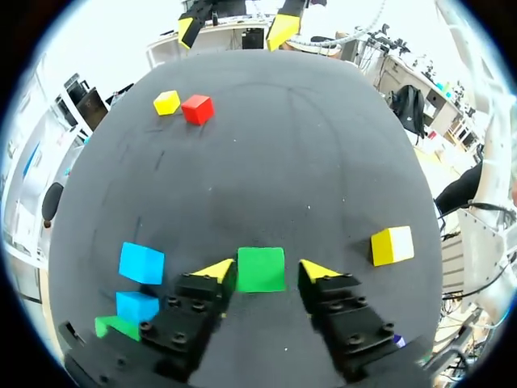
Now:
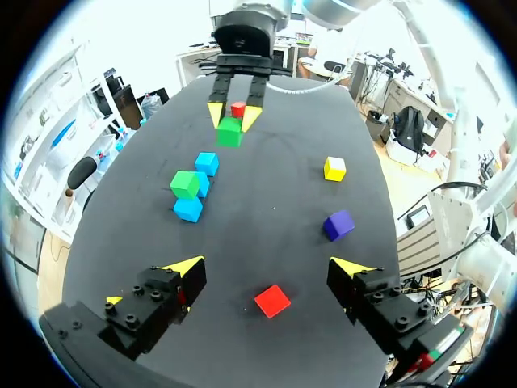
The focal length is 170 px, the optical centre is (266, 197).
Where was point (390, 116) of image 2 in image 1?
[387, 95]
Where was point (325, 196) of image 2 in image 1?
[371, 302]
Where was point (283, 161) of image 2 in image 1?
[294, 237]
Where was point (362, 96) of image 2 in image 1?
hidden
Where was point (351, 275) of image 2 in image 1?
on the gripper
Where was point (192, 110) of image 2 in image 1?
[133, 119]
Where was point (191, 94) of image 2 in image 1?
[139, 93]
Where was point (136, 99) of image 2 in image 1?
[105, 100]
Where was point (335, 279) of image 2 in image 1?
on the gripper
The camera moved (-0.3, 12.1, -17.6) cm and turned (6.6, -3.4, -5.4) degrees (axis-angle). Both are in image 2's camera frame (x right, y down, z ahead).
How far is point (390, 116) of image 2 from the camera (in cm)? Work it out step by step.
Match in image 1: (387, 95)
Lens distortion: too large to triangulate
Depth ~ 137.4 cm
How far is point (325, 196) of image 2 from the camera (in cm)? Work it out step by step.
Match in image 1: (371, 302)
Lens distortion: too large to triangulate
Depth ~ 27.1 cm
